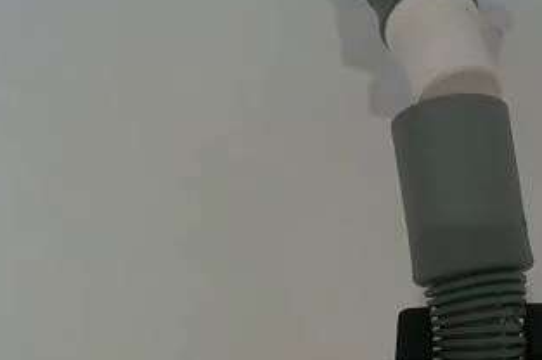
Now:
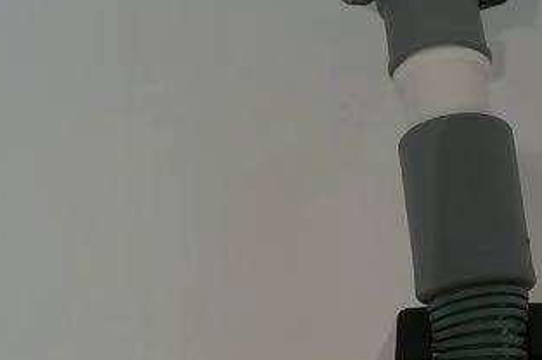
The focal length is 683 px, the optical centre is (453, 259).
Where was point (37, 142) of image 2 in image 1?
[44, 182]
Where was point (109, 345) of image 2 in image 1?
[112, 356]
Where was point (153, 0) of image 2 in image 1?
[150, 65]
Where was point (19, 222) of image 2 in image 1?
[28, 250]
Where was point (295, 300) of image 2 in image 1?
[283, 314]
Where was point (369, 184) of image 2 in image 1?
[346, 215]
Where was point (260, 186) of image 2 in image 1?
[249, 217]
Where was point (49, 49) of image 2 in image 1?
[56, 105]
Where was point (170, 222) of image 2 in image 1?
[167, 249]
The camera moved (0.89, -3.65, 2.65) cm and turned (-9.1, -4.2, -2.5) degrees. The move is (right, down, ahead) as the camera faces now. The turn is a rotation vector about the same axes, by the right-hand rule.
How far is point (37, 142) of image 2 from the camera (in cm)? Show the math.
Match in image 1: (44, 182)
Lens distortion: too large to triangulate
Depth by eye ≈ 23.2 cm
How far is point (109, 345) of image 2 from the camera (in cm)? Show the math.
Match in image 1: (112, 356)
Lens distortion: small
With the camera's turn undone = (112, 356) rotated by (9.1, 4.2, 2.5) degrees = (174, 232)
Disparity in y = 232 - 345 = -113 px
Pixels from centre = 232 - 259 = -27 px
Depth = (focal length · move down - pixels from centre · move ahead) / disparity = (683 · (-3.65) - (-27) · 2.65) / (-113) = (-2492.95 - (-71.55)) / (-113) = -2421.4 / (-113) = 21.4 cm
